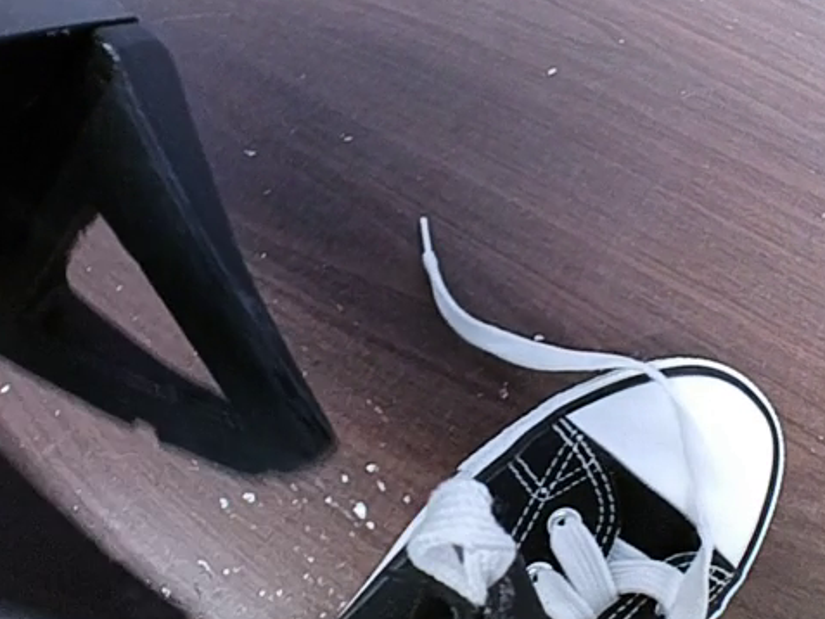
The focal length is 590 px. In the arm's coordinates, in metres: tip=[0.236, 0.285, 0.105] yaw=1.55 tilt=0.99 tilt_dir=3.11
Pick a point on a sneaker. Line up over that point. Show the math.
Sneaker: pixel (587, 543)
Spot straight below the gripper: (476, 579)
Error right in the image: about 0.029 m
Error up in the image: about 0.008 m
Image right, in the arm's axes = (cos(yaw), sin(yaw)) = (cos(1.55), sin(1.55)) = (0.021, 1.000)
Image up, in the arm's axes = (-sin(yaw), cos(yaw)) = (-1.000, 0.021)
Move = error right * image right + error up * image up = 0.029 * (0.021, 1.000) + 0.008 * (-1.000, 0.021) = (-0.007, 0.029) m
Goal = tip + move = (0.236, 0.285) + (-0.007, 0.029) = (0.229, 0.314) m
Distance to move = sqrt((-0.007)^2 + 0.029^2) = 0.030 m
Lined up to begin with (within 0.02 m)? 0.030 >= 0.02, so no
